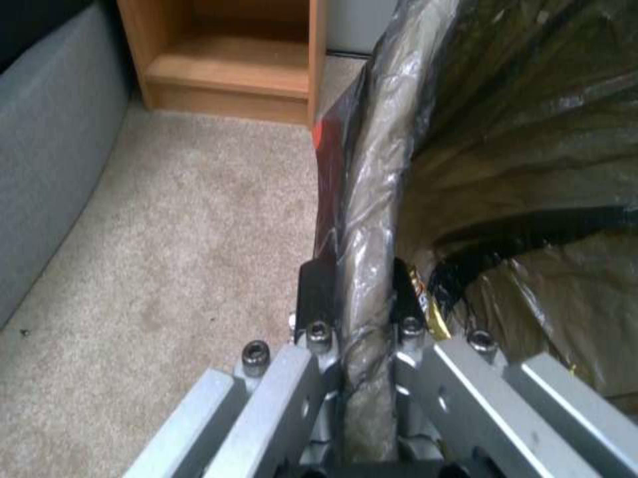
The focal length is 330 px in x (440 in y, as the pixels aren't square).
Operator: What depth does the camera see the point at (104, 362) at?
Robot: 42.0 centimeters or so.
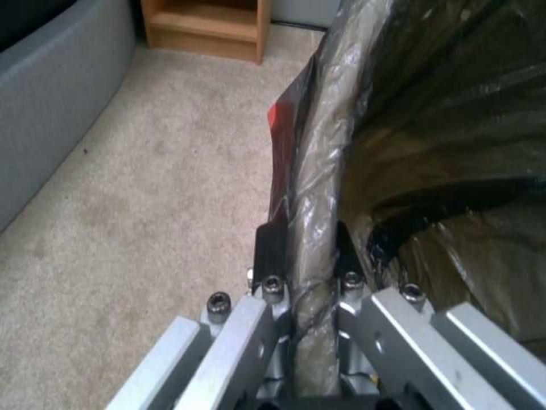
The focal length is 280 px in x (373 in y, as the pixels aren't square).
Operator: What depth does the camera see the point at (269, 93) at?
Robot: 87.4 centimeters or so.
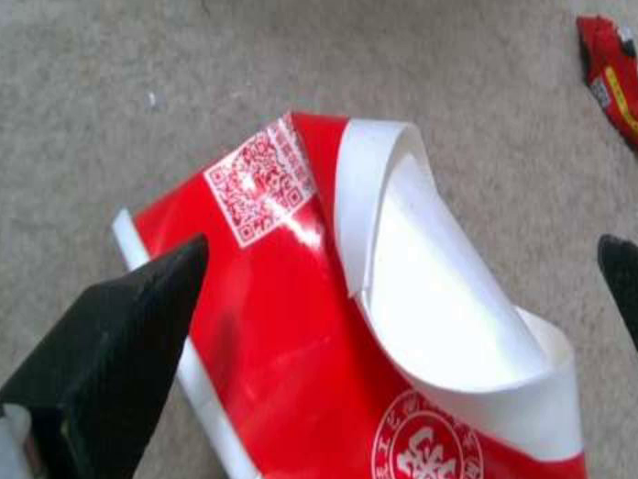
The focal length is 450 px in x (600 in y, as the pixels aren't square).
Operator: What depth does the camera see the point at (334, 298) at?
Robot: 15.3 centimeters or so.
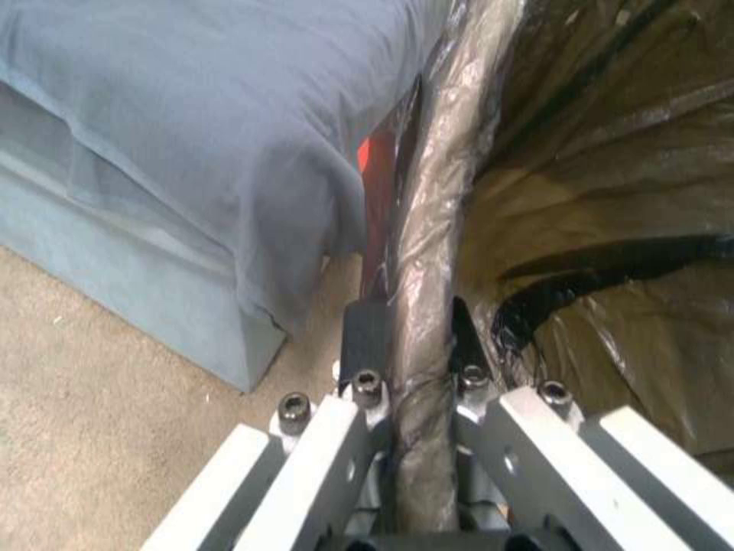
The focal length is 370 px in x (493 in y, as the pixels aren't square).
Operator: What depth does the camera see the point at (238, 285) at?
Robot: 32.8 centimeters or so.
